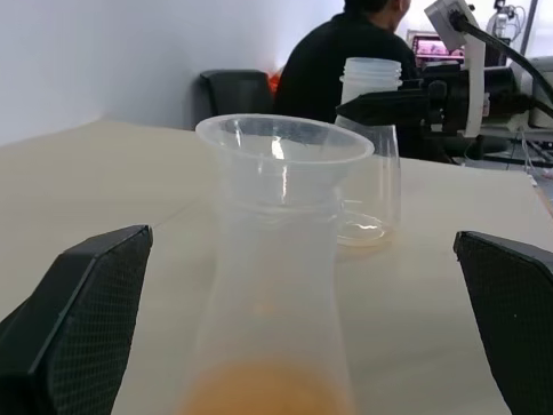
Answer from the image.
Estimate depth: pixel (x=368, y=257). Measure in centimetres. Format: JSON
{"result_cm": 38.1}
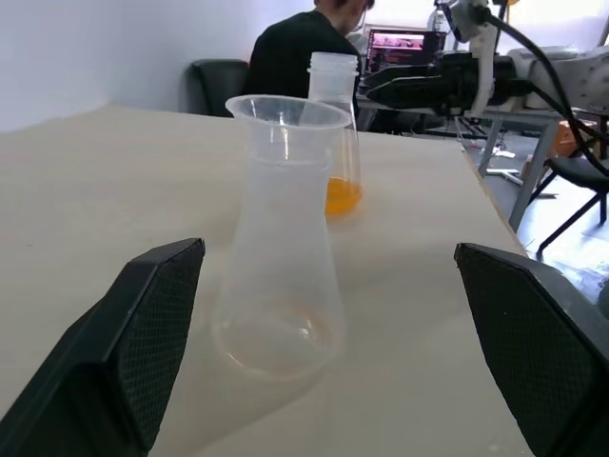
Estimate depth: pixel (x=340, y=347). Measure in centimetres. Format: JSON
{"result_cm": 23.2}
